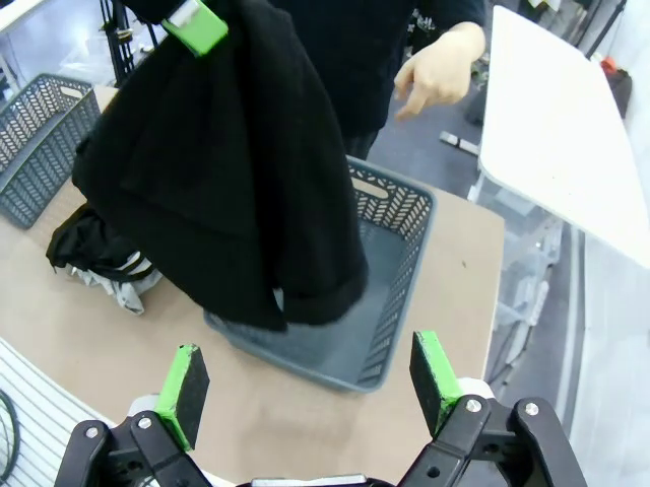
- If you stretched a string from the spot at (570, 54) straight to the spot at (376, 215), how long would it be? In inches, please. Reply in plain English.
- Just about 55.6 inches.
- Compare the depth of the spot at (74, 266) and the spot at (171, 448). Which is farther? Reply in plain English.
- The spot at (74, 266), I'd say.
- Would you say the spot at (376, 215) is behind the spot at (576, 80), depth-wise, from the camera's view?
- No.
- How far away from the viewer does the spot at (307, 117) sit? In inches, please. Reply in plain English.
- It's roughly 8.4 inches from the lens.
